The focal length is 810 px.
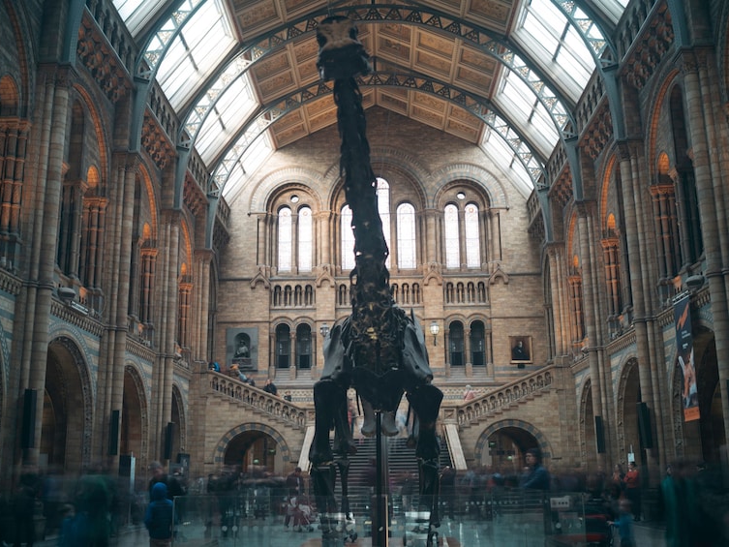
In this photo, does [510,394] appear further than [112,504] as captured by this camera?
Yes

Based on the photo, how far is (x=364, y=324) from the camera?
10.5m

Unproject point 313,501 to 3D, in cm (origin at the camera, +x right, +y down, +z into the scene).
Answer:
(-67, 298, 1056)

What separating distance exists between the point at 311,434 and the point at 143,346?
828 cm

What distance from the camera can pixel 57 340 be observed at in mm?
20125

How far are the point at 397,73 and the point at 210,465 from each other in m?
18.5

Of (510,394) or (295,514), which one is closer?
(295,514)

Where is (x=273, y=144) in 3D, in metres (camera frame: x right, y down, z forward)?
(-4.70, -6.66, 41.63)

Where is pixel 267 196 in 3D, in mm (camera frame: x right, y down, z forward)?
(-4978, -3982, 41406)

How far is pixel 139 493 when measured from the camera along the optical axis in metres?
22.1

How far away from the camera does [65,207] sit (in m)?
22.2

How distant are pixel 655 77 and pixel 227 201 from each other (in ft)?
78.5

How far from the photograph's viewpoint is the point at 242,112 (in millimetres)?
35719

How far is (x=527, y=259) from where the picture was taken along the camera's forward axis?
40.2 metres

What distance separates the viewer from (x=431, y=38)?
111ft

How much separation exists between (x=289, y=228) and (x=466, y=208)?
915cm

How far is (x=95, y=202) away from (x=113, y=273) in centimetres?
215

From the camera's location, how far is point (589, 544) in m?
10.1

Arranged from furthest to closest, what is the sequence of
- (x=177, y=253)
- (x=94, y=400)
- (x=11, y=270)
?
(x=177, y=253), (x=94, y=400), (x=11, y=270)

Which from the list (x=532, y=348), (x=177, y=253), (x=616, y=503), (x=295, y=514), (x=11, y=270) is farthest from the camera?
(x=532, y=348)

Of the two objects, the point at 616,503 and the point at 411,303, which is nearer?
the point at 616,503

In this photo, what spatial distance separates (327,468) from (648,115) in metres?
16.7

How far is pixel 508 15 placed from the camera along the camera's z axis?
2952 centimetres
